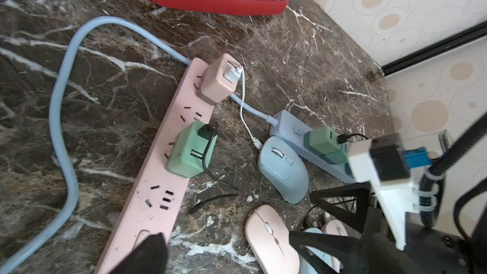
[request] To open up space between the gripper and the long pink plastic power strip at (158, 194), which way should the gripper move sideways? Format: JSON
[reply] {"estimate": "right"}
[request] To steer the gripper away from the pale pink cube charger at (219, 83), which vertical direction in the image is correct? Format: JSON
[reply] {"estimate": "down"}
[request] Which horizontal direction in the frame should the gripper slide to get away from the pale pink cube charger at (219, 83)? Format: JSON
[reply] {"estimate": "right"}
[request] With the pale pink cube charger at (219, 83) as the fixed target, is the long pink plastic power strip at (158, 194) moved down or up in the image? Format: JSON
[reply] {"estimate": "up"}
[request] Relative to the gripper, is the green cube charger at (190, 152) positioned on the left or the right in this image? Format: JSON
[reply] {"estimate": "left"}
